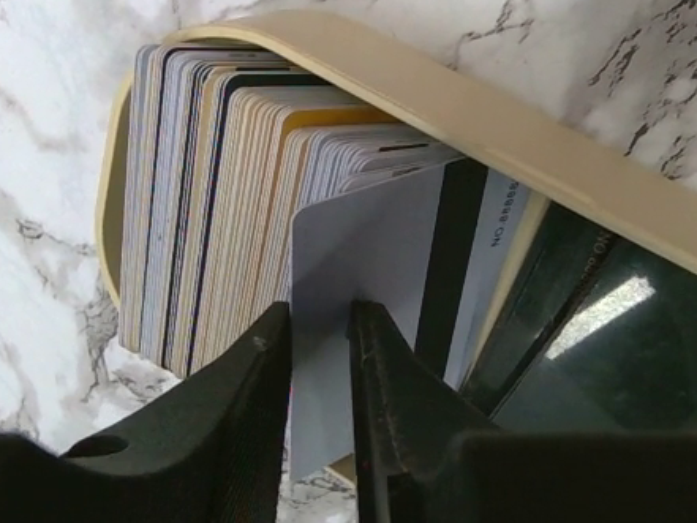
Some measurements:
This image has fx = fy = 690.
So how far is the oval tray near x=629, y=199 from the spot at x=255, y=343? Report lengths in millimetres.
Approx. 75 millimeters.

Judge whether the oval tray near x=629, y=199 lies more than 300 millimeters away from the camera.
No.

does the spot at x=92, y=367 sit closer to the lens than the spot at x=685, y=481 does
No.

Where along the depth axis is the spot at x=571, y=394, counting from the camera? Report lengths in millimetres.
Approx. 176 millimeters.

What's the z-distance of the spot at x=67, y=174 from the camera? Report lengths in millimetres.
Approx. 243 millimeters.

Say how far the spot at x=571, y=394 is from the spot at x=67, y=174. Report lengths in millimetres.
Approx. 183 millimeters.

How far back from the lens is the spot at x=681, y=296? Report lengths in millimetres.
Approx. 153 millimeters.

